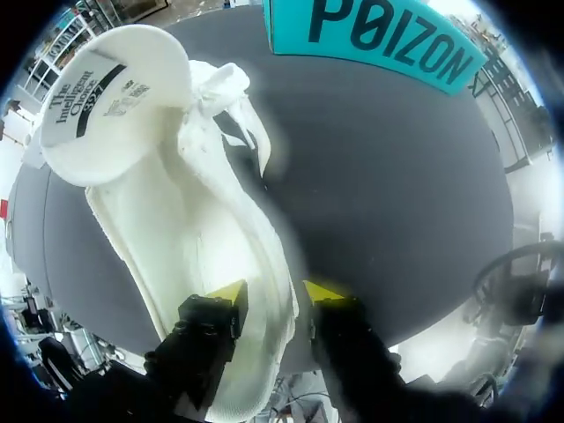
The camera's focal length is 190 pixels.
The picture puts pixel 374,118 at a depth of 180 mm.
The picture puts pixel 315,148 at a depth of 174 mm.
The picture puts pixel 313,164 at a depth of 172 mm.
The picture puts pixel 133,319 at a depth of 151 mm.
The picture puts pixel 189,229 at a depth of 147 mm.
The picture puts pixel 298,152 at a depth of 173 mm.
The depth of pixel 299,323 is 151 mm.
